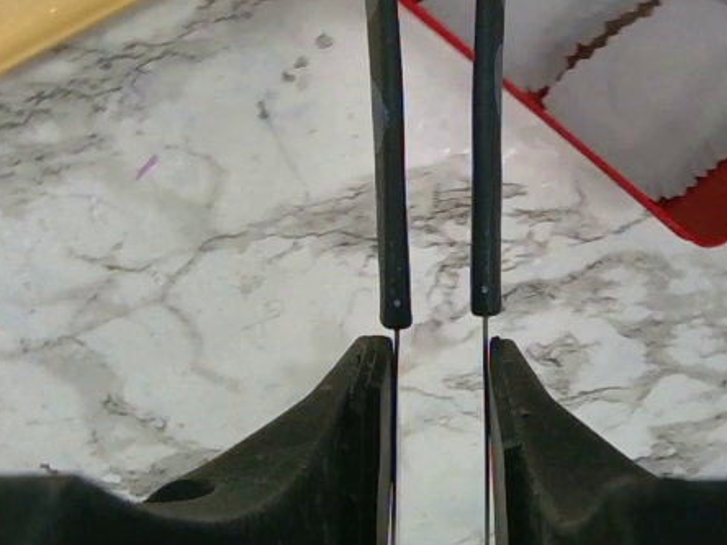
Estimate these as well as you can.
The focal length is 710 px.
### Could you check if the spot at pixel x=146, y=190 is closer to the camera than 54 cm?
Yes.

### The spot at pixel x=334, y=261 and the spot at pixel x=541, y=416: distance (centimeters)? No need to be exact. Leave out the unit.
22

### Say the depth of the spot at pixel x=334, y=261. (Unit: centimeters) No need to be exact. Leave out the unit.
31

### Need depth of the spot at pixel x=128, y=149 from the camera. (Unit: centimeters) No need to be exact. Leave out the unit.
28

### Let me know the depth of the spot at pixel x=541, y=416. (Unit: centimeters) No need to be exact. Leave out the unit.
10

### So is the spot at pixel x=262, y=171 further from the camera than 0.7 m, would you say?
No.

